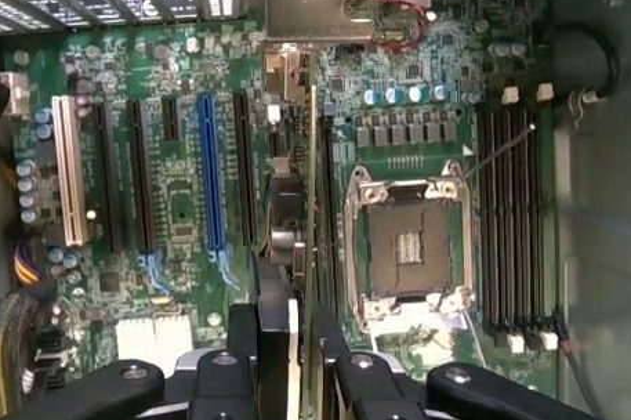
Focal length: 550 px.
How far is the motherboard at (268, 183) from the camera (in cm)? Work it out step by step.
Real span ≈ 31.7 cm
Opposite edges: (18, 189), (551, 178)
Apparent span = √((551 - 18)² + (189 - 178)²) = 533 px
Distance from the camera = focal length · real span / apparent span = 550 · 31.7 / 533 = 32.7 cm
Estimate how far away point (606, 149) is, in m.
0.283
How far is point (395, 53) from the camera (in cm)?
31.8
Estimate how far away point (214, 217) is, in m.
0.317
